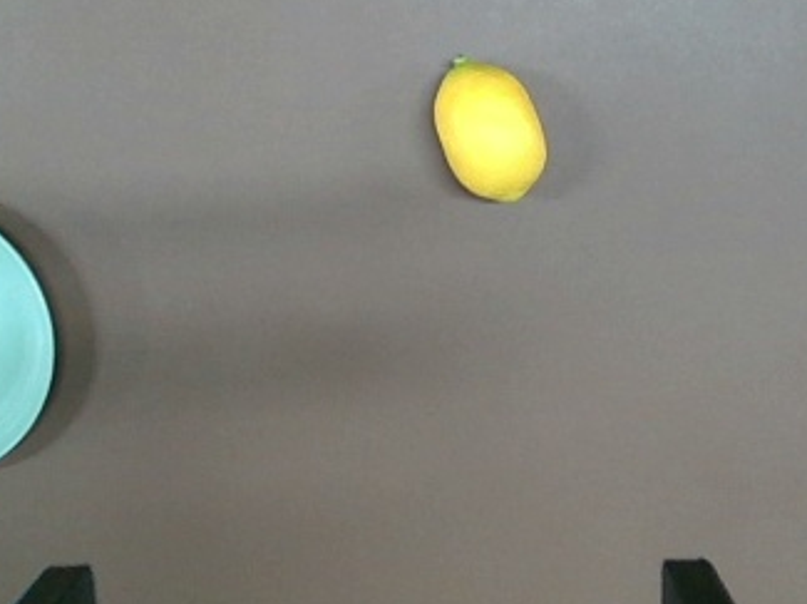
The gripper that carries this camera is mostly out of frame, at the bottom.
**Could you tell me the side and height adjustment to line the gripper up with the yellow lemon (centimeters)?**
3.8 cm right and 7.4 cm up in the gripper's frame.

**how much further forward from the gripper tips to the yellow lemon
(in centimeters)**
About 40.8 cm along the axis.

